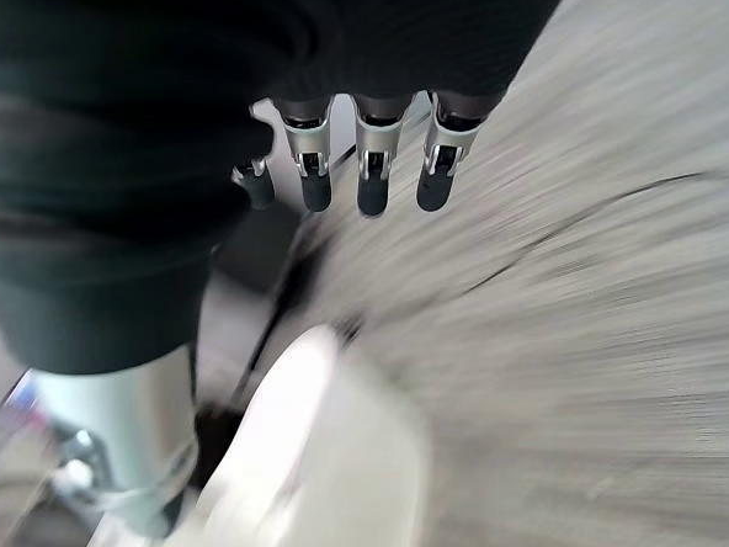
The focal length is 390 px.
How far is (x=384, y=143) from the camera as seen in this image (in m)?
0.15

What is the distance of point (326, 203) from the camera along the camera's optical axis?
181mm

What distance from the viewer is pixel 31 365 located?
5.4 centimetres

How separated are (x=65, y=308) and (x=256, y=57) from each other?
39 mm

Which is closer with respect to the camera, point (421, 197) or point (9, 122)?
point (9, 122)

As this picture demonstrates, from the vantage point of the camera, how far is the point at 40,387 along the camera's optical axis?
0.06m

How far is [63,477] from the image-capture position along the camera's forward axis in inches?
3.10

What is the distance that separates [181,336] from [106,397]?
0.02 metres

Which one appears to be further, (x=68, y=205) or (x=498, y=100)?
(x=498, y=100)

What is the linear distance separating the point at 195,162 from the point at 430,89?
0.05 m

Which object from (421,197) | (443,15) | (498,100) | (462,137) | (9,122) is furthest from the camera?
(421,197)

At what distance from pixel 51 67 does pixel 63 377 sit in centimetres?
4.6

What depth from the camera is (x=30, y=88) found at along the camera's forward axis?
0.109 feet

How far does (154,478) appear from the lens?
0.09 meters

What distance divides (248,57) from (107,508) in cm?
10.6

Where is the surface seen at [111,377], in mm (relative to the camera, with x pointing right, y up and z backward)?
(-41, -17, -60)

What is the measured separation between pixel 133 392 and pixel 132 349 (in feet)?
0.04

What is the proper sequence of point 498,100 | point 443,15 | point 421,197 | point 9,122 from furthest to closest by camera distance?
point 421,197 → point 498,100 → point 443,15 → point 9,122

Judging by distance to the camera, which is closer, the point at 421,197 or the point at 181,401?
the point at 181,401

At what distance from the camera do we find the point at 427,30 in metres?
0.06

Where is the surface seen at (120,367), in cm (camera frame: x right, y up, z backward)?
(-3.9, -1.5, -6.0)

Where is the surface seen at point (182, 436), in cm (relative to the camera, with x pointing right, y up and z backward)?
(-4.1, -3.7, -8.3)

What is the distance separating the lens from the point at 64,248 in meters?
0.04
